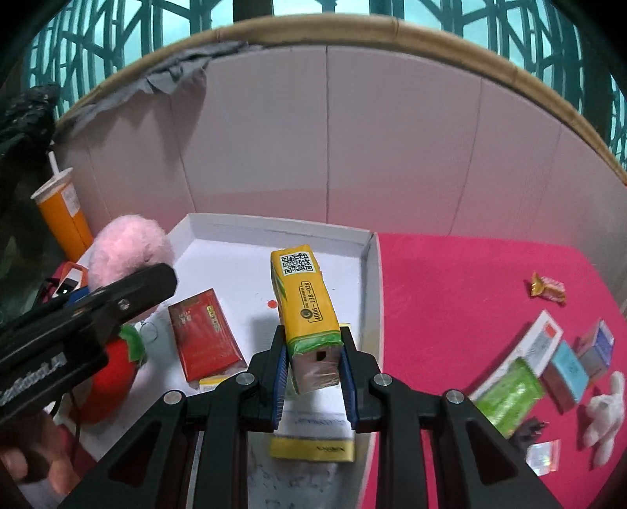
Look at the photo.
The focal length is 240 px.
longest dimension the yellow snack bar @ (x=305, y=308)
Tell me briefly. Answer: About 0.08 m.
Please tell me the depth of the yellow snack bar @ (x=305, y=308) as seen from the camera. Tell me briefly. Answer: Close to 0.11 m.
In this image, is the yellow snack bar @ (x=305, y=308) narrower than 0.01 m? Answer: Nope
